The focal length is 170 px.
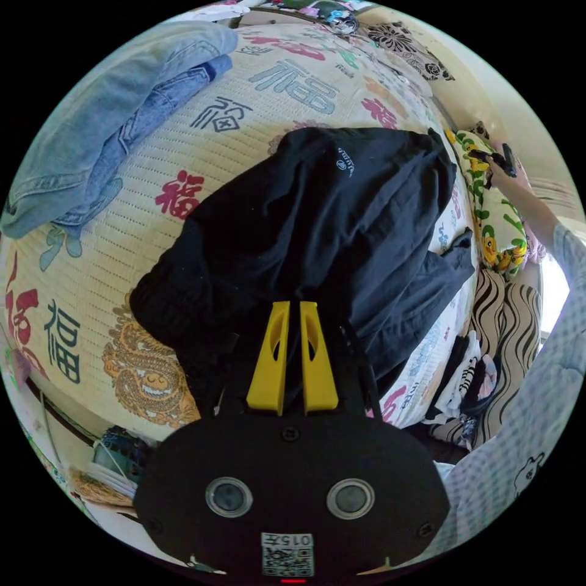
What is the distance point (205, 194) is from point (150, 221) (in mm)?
59

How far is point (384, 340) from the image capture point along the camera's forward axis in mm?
239

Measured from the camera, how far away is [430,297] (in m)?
0.273

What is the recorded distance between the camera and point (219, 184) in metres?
0.135

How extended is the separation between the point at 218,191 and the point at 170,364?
17.7 centimetres

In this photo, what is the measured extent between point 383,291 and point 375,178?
15.2 cm

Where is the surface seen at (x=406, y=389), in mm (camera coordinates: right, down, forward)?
(269, 219, 330)

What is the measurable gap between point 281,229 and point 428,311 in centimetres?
31.5

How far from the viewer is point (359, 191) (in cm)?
17.4

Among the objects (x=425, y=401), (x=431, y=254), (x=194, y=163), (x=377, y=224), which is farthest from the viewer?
(x=425, y=401)

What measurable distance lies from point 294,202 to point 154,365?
0.720 ft

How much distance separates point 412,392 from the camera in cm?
35.7

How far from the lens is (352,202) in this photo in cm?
17.2

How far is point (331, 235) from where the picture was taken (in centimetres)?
16.5

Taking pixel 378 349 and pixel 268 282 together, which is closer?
pixel 268 282

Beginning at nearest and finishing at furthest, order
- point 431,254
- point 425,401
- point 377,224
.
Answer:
1. point 377,224
2. point 431,254
3. point 425,401

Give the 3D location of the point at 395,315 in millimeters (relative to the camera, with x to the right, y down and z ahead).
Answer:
(156, 26, 241)

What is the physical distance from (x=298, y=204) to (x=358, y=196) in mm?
81

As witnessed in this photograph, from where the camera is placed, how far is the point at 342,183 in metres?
0.158

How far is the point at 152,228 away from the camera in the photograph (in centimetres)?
11.8

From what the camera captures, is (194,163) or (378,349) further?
(378,349)

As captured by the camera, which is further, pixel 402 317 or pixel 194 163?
pixel 402 317

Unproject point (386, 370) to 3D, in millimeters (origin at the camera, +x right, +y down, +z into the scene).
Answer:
(142, 112, 233)
